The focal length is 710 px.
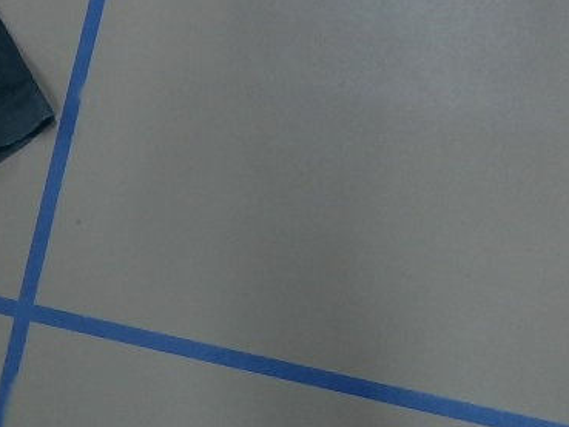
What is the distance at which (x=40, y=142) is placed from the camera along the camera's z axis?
429mm

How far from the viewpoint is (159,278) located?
419 millimetres

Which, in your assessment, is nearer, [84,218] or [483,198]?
[483,198]

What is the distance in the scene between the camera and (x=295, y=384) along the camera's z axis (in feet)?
1.34

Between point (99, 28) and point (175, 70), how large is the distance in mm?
54

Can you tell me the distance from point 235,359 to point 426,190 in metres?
0.14

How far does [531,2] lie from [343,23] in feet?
0.35

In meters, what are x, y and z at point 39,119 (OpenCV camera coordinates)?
(-0.145, -0.056, 0.424)

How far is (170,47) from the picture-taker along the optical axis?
0.42 meters

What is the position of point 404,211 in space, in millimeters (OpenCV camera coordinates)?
(68, -1, 402)

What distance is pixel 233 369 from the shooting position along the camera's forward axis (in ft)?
1.35

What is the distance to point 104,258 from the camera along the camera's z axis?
42.3 centimetres

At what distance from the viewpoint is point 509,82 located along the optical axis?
1.301 feet

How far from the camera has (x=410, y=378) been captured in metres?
0.40

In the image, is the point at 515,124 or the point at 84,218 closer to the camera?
the point at 515,124

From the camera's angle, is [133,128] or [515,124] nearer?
[515,124]

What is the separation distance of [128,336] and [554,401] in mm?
239

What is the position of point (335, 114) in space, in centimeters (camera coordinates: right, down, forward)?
(2.9, -5.7, 40.8)

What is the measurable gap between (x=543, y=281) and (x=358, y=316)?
10.3 cm

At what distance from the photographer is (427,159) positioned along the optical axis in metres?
0.40

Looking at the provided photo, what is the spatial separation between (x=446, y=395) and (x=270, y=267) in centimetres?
11.9
